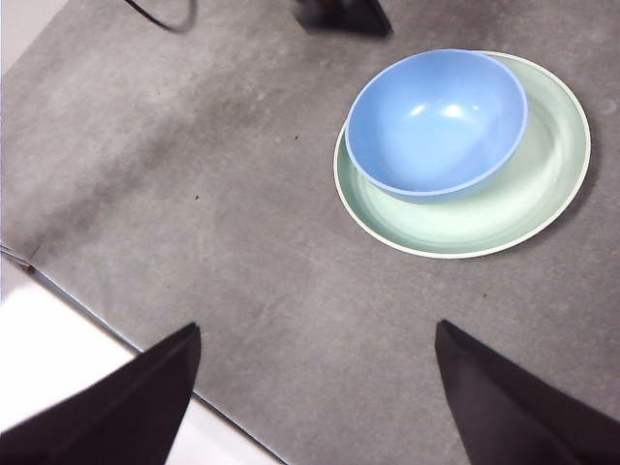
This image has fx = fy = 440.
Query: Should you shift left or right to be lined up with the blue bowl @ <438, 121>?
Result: right
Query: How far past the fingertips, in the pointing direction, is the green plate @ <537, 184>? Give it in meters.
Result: about 0.231 m
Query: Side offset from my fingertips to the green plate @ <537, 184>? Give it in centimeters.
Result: 17.2 cm to the right
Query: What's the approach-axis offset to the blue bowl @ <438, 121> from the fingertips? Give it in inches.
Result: about 12.1 in
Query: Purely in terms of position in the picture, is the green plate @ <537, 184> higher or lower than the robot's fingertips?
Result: higher
